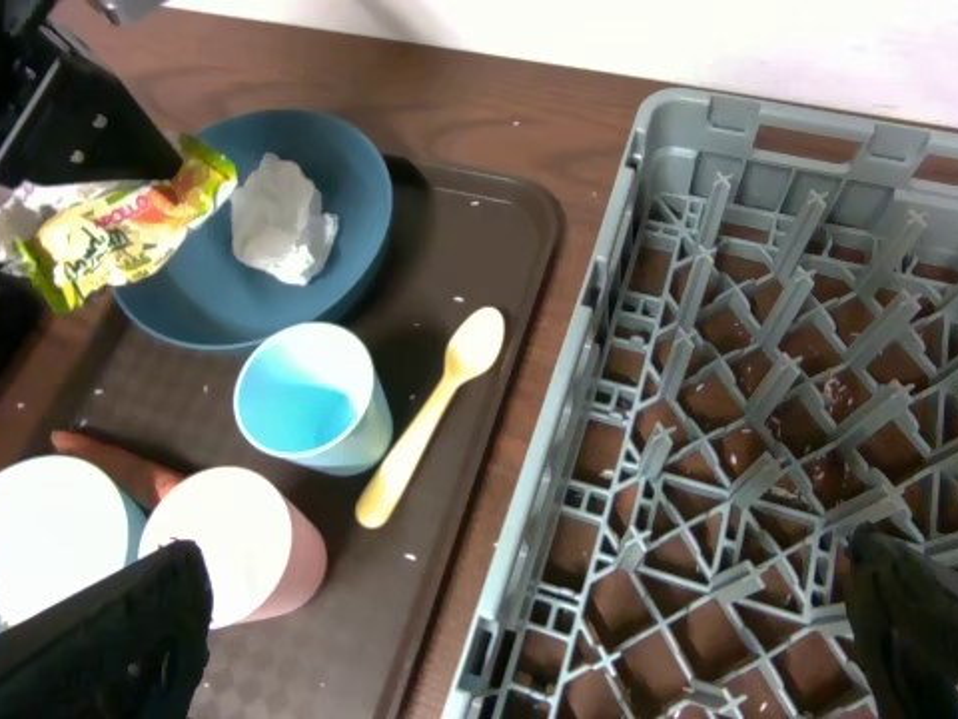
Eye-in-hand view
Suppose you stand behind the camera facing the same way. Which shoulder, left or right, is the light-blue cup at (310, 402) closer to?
Left.
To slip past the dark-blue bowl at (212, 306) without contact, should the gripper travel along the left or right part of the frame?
Right.
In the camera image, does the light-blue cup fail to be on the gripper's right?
Yes.
